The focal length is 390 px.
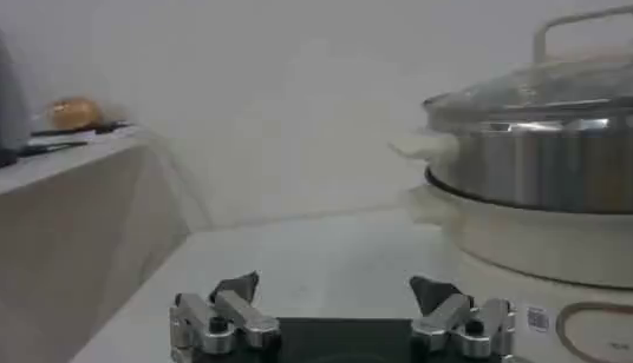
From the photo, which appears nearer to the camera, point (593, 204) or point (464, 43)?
point (593, 204)

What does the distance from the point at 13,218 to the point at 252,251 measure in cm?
56.8

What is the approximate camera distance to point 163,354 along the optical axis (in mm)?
436

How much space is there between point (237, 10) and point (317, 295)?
0.506m

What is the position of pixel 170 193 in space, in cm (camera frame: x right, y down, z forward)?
(-29.6, 2.5, 78.9)

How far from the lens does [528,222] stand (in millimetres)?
280

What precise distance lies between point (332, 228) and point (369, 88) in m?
0.259

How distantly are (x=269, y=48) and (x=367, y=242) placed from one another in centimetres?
38.2

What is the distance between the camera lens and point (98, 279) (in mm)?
856

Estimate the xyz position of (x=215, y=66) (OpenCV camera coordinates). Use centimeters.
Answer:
(-18.6, -21.1, 71.6)

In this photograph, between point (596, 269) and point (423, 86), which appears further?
point (423, 86)

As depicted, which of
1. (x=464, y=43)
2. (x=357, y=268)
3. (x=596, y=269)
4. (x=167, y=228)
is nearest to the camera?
(x=596, y=269)

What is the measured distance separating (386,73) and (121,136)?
0.484 m

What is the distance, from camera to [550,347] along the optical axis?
29.8 cm

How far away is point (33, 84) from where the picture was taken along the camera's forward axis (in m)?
0.755

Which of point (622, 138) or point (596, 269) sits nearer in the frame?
point (622, 138)

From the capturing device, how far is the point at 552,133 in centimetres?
25.2

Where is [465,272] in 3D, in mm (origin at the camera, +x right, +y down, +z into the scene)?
(138, 85, 358)

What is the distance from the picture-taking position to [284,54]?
2.296ft

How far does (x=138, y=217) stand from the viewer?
0.809 meters

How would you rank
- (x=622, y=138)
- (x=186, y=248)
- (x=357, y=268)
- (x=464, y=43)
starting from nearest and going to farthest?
(x=622, y=138) < (x=357, y=268) < (x=464, y=43) < (x=186, y=248)

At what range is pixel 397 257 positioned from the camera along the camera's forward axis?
56.0 cm

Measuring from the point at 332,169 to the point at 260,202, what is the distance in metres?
0.159
